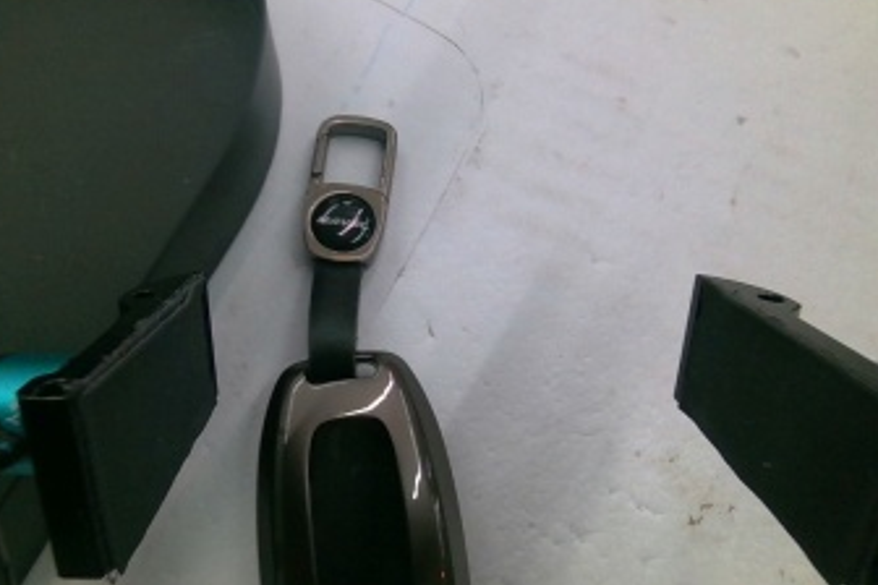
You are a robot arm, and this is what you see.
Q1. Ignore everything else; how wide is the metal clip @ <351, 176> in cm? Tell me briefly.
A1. roughly 2.1 centimetres

